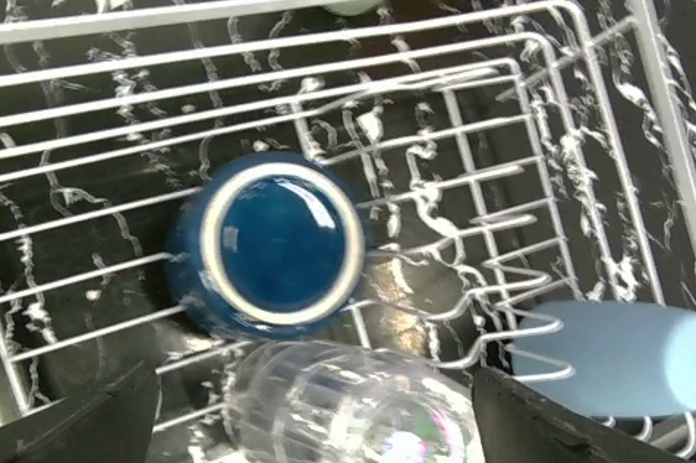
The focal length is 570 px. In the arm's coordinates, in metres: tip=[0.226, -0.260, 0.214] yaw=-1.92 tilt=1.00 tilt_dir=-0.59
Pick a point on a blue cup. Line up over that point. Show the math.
Blue cup: at (268, 241)
Spot straight below the gripper: (202, 368)
Gap right in the picture ≈ 0.011 m
Gap up in the picture ≈ 0.057 m
Picture right, in the arm's axes = (cos(yaw), sin(yaw)) = (cos(-1.92), sin(-1.92)) = (-0.342, -0.940)
Picture up, in the arm's axes = (-sin(yaw), cos(yaw)) = (0.940, -0.342)
Move = gap right · picture right + gap up · picture up = 0.011 · (-0.342, -0.940) + 0.057 · (0.940, -0.342) = (0.050, -0.030) m
Goal = tip + move = (0.226, -0.260) + (0.050, -0.030) = (0.276, -0.290) m
Distance to move = √(0.050² + (-0.030)²) = 0.058 m
Lined up to begin with (within 0.02 m)? 0.058 ≥ 0.02, so no
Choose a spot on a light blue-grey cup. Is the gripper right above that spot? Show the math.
Light blue-grey cup: at (642, 358)
Spot straight below the gripper: (202, 368)
Gap right in the picture ≈ 0.213 m
Gap up in the picture ≈ 0.008 m
Picture right, in the arm's axes = (cos(yaw), sin(yaw)) = (cos(-1.92), sin(-1.92)) = (-0.342, -0.940)
Picture up, in the arm's axes = (-sin(yaw), cos(yaw)) = (0.940, -0.342)
Move = gap right · picture right + gap up · picture up = 0.213 · (-0.342, -0.940) + 0.008 · (0.940, -0.342) = (-0.065, -0.203) m
Goal = tip + move = (0.226, -0.260) + (-0.065, -0.203) = (0.161, -0.463) m
Distance to move = √((-0.065)² + (-0.203)²) = 0.213 m
Lined up (within 0.02 m)? 0.213 ≥ 0.02, so no
